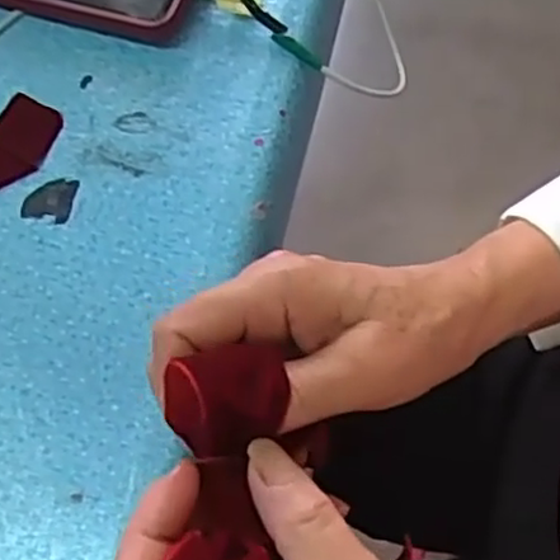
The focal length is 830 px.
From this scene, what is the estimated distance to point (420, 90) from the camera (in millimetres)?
1264

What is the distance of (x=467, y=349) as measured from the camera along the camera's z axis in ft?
1.05

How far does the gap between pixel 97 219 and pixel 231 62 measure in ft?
0.39

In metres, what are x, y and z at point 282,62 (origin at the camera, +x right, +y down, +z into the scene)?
(0.002, -0.120, 0.466)

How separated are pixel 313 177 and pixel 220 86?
2.510ft

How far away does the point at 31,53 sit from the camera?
47.8cm

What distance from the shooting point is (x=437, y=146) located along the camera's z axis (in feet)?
4.06

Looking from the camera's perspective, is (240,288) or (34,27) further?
(34,27)

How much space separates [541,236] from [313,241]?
947mm

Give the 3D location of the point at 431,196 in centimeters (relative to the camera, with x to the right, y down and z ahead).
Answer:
(22.6, -12.5, 123.5)

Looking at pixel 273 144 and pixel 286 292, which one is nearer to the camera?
pixel 286 292

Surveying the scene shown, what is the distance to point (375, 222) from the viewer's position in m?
1.26

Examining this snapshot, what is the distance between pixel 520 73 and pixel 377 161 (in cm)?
28.4

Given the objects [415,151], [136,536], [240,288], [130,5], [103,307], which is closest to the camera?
[136,536]

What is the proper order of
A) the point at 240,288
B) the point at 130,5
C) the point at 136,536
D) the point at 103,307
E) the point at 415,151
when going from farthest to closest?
the point at 415,151
the point at 130,5
the point at 103,307
the point at 240,288
the point at 136,536

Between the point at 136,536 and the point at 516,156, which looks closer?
the point at 136,536

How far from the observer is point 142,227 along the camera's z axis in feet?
1.41

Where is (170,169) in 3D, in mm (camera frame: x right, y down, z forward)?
(-57, -58, 442)

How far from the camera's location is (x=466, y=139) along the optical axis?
1250 millimetres

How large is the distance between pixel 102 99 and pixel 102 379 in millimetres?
159

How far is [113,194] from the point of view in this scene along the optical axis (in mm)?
438

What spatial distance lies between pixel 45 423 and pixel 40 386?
1.8cm

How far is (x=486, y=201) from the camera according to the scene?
1.23 meters
